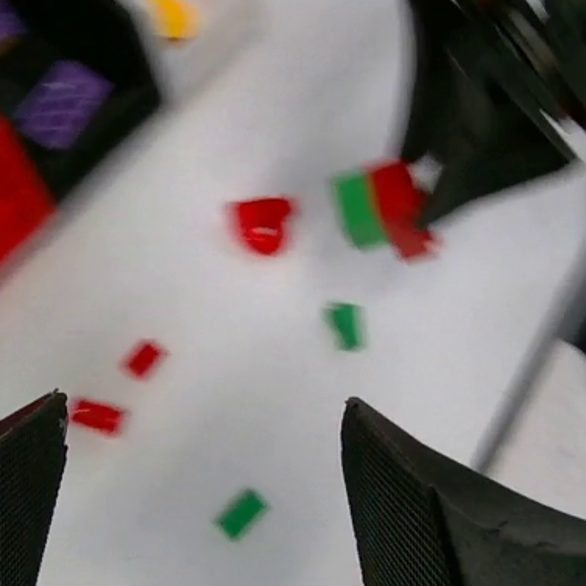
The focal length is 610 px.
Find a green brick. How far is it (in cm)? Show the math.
Position in the image: (247, 507)
Edge pixels: (224, 531), (259, 496)
Size in pixels = sqrt((259 - 224)**2 + (531 - 496)**2) = 49 px
Actual size ~ 3.2 cm
Distance from the camera = focal length * actual size / size in pixels = 610 * 3.2 / 49 = 39.8 cm
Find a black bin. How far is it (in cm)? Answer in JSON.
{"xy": [66, 74], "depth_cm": 41.5}
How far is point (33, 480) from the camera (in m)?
0.126
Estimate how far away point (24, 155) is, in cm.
37.6
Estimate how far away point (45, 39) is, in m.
0.413
